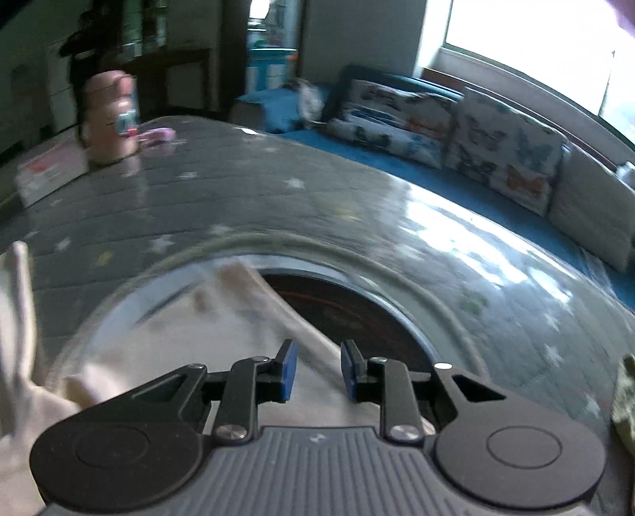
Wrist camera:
### Under 1000 millimetres from the camera, the point at [334, 60]?
No.

### What is the Euclidean distance between the point at [334, 60] and the point at [409, 134]?
803 millimetres.

### quick q: the point at [170, 478] farther from cam than the point at [438, 190]?
No.

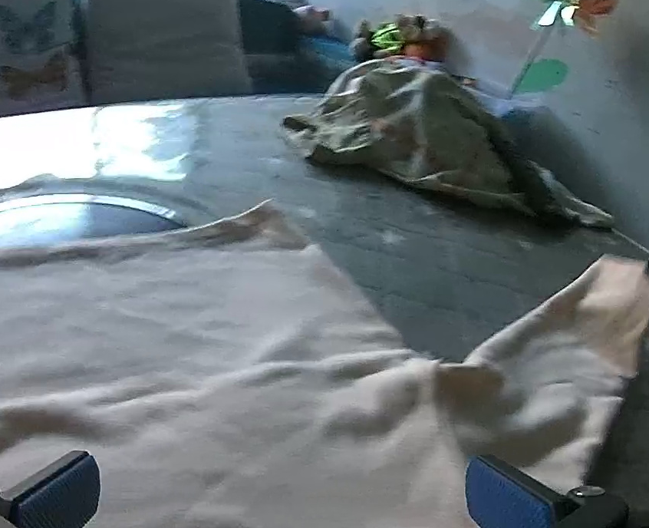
### Under 660 millimetres from the camera, the point at [307, 275]?
Yes.

### What is the Euclidean distance between the point at [307, 275] and the point at [135, 122]?
344 millimetres.

### quick q: the point at [272, 460] farther from cam than the point at [317, 134]?
No.

